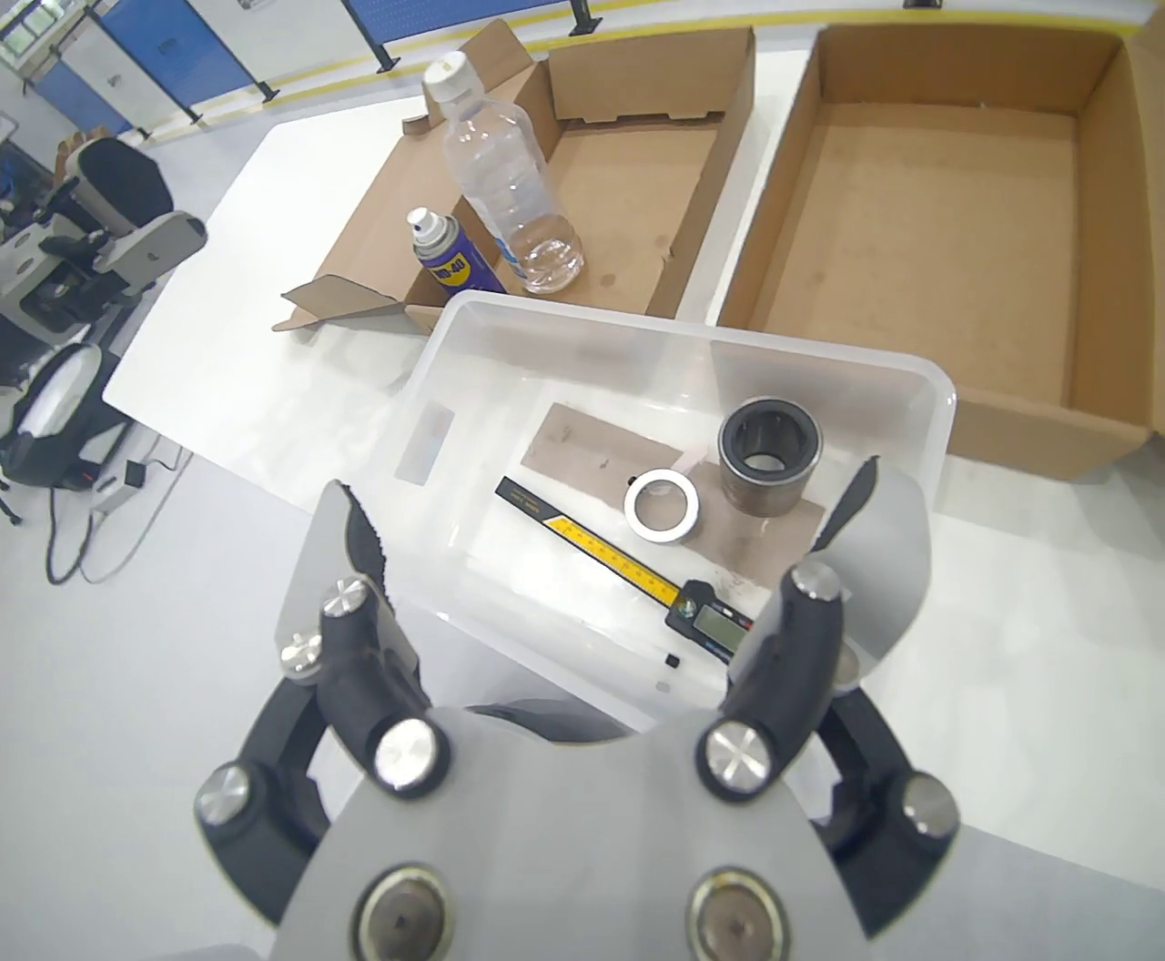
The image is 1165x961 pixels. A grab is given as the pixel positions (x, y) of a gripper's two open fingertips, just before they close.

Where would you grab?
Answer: [[703, 451], [836, 470]]

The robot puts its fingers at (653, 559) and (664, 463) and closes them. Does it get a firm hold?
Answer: Yes

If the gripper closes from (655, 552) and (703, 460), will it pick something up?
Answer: No

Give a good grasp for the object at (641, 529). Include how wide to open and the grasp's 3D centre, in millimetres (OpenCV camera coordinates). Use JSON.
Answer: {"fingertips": [[666, 452], [667, 574]], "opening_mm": 85, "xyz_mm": [59, 33, 299]}

